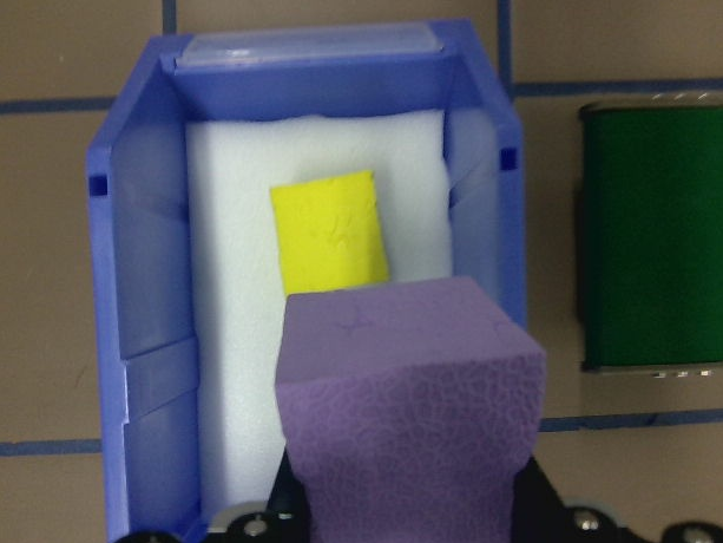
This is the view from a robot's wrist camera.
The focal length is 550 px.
What's the camera depth reading for the point at <109, 372> (centimetres)? Digits only.
29.7

From this vantage point, how far off is the point at <462, 455> (centimetres)? Digits only.
14.2

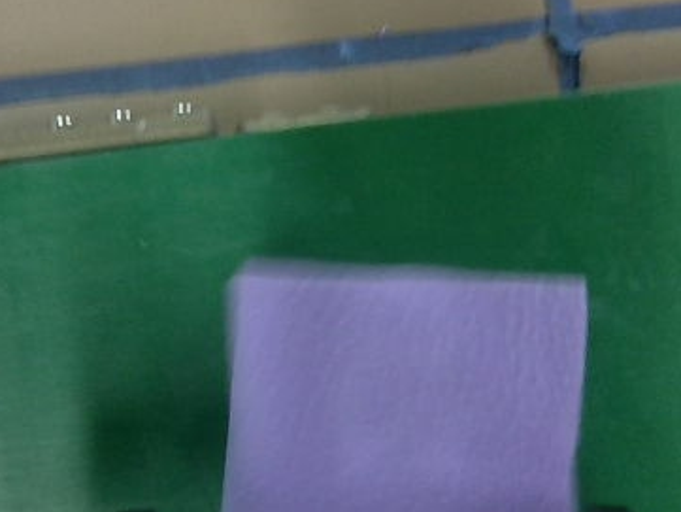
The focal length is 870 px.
What's the camera depth reading for the point at <297, 136> (centimetres)? Digits only.
22.4

From this vantage point, how far off is the point at <204, 50> (centimetres)? Digits only.
28.6

